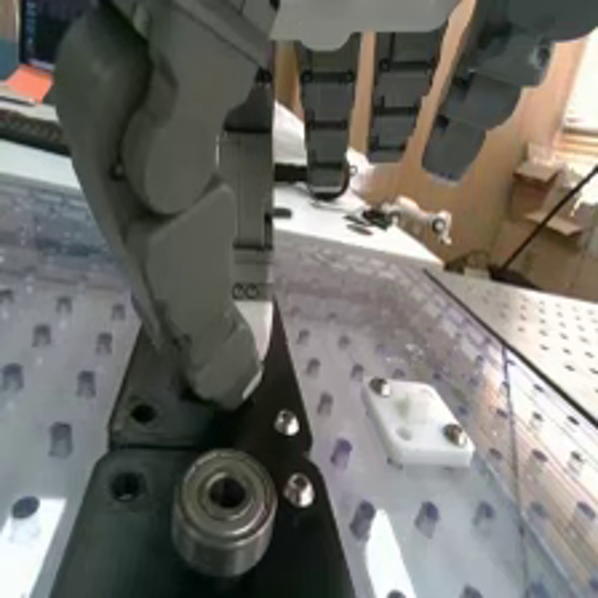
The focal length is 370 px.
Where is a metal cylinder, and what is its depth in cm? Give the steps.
Pixel: (225, 513)
Endpoints: (175, 505), (272, 521)
Span in the image = √((272 - 175)² + (521 - 505)²) = 98 px
Real span ≈ 2.2 cm
Distance from the camera = focal length · real span / span in the image = 370 · 2.2 / 98 = 8.3 cm
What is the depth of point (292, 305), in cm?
24.4
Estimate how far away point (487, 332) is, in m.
0.290
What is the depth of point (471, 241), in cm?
316.9
